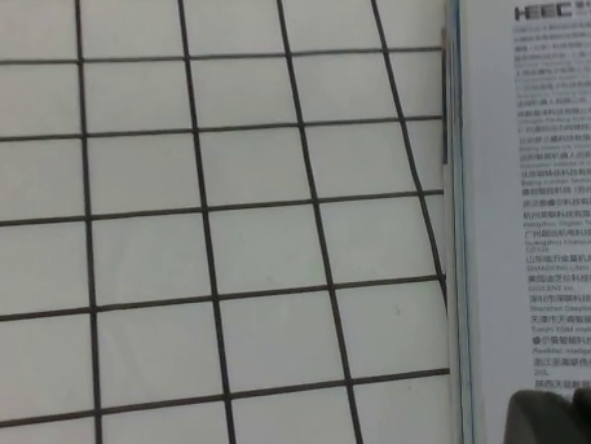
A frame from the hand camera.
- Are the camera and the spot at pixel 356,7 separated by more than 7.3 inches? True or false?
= true
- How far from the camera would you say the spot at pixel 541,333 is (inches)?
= 13.6
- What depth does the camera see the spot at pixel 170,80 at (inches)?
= 14.8
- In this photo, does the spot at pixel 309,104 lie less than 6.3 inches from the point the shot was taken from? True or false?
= false
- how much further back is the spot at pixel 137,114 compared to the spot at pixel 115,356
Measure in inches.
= 2.2
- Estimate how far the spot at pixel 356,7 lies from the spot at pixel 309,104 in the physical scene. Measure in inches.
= 2.8
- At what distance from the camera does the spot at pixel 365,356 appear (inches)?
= 12.8
